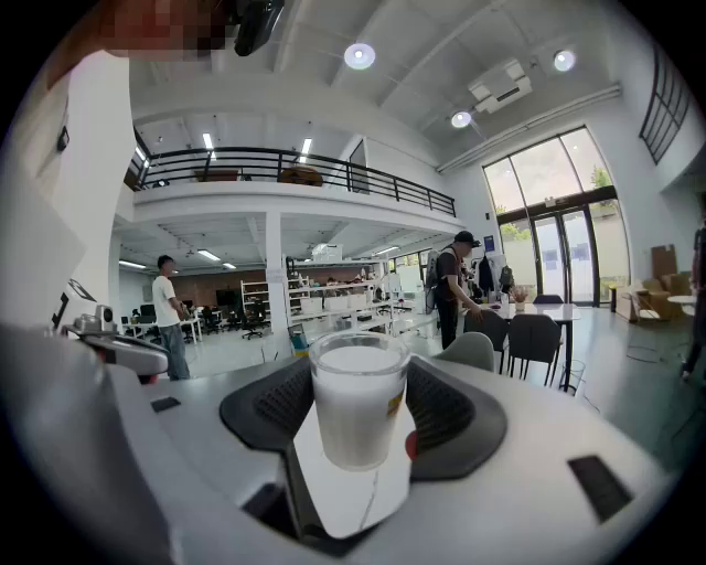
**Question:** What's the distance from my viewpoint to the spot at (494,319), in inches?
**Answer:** 51.2 in.

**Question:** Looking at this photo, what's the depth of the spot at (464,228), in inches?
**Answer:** 187.0 in.

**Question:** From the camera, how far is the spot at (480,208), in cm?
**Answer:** 418.9 cm.

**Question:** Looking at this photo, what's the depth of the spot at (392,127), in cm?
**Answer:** 386.0 cm.

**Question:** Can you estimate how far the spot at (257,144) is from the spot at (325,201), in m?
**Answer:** 4.015 m.

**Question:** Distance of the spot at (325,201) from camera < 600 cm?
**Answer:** Yes.

